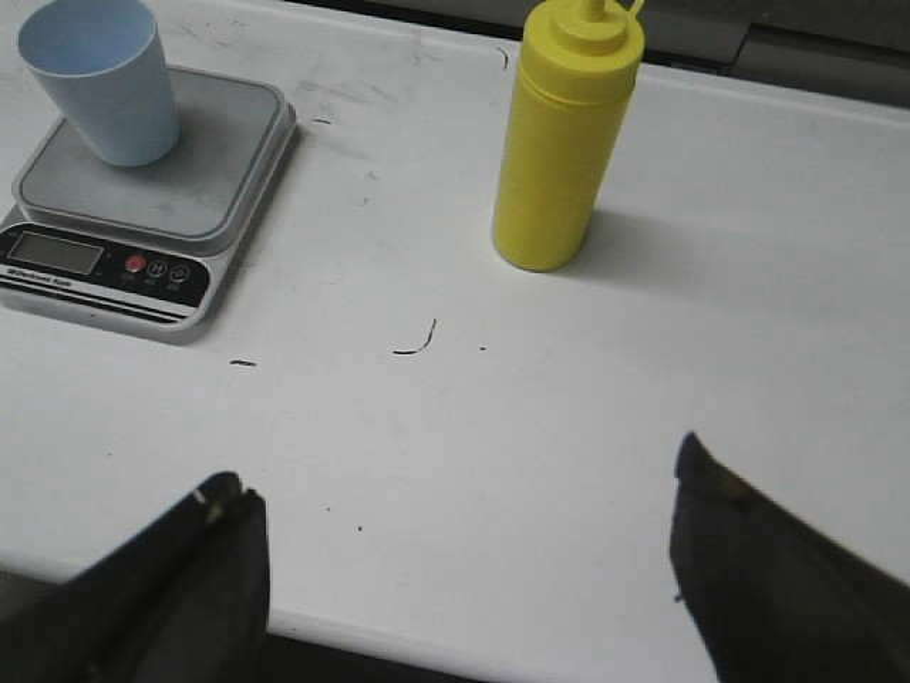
the scale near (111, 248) approach depth from the gripper tips (m) = 0.328
L/R of the scale w.r.t. gripper = left
